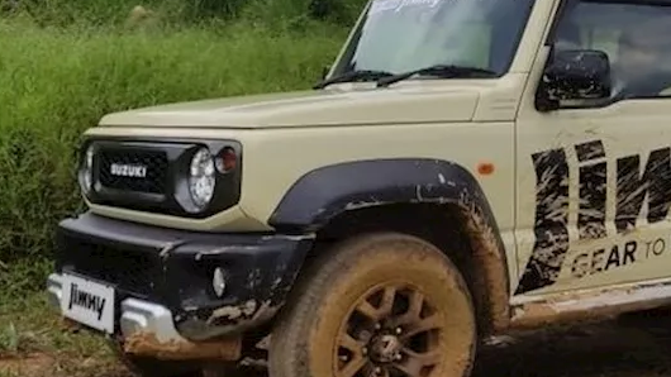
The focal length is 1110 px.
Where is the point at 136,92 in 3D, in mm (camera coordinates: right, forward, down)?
(-1240, 7278, -610)

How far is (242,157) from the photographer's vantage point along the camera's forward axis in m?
3.67

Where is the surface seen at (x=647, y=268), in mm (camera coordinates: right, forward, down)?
(1285, 4474, 336)

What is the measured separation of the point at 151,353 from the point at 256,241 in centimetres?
53

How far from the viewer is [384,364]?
154 inches

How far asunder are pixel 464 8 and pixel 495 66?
45 centimetres

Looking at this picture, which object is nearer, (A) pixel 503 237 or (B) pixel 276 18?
(A) pixel 503 237

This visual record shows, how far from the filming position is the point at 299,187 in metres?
3.74

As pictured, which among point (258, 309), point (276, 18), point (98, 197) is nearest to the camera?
point (258, 309)

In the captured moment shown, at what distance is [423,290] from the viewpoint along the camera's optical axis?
3.93 m

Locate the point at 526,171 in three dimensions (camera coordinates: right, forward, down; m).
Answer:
(0.72, 4.15, -0.06)

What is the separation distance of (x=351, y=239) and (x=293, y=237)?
0.85 feet

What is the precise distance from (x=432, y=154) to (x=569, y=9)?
36.5 inches

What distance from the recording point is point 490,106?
4084mm

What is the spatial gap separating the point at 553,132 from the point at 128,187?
159cm

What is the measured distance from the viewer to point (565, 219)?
4246 mm

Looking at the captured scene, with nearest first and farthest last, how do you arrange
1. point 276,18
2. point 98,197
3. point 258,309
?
1. point 258,309
2. point 98,197
3. point 276,18

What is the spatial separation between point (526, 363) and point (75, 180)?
2.86m

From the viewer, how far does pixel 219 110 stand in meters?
3.94

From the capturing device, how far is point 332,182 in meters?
3.77

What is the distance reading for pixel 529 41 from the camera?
422cm

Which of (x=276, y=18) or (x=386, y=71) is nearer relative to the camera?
(x=386, y=71)
